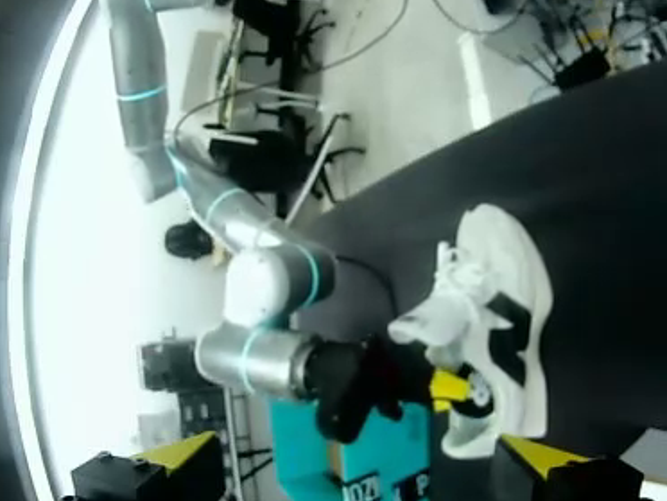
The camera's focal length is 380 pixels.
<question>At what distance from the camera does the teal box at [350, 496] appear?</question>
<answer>46.7cm</answer>
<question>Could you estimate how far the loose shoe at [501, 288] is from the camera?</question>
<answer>37.8cm</answer>
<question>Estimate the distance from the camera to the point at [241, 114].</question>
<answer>300.3cm</answer>
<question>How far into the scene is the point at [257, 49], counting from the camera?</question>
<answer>349.2cm</answer>
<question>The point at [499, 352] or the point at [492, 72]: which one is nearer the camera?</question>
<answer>The point at [499, 352]</answer>
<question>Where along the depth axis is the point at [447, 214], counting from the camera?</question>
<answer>54.3cm</answer>
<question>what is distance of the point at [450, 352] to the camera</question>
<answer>37.5cm</answer>
